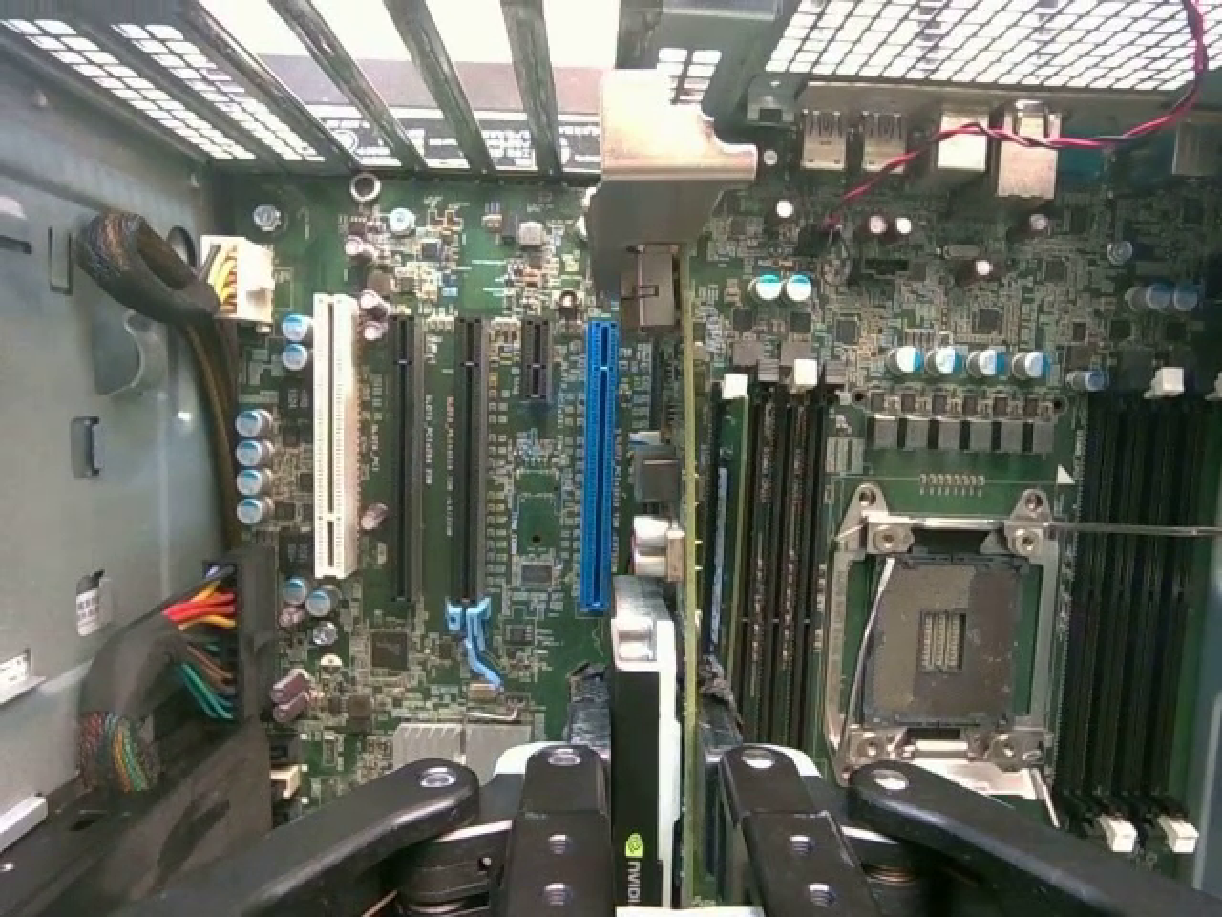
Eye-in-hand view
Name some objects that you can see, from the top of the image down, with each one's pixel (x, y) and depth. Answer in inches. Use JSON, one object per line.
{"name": "black cable bundle", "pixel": [121, 251], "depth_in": 6.8}
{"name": "white pci slot", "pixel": [335, 318], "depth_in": 8.8}
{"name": "blue pcie slot", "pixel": [602, 337], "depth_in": 9.1}
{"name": "black memory slot", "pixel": [470, 350], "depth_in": 9.0}
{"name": "green computer motherboard", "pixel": [928, 352], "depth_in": 9.4}
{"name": "black memory slot", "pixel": [407, 377], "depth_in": 9.1}
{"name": "black memory slot", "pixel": [711, 537], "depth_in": 9.5}
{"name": "black memory slot", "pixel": [812, 541], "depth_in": 9.6}
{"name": "multicolored wire bundle", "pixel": [199, 618], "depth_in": 8.1}
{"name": "black memory slot", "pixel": [774, 675], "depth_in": 9.7}
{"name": "black cable bundle", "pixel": [121, 690], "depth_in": 7.0}
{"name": "multicolored wire bundle", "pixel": [111, 747], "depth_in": 6.9}

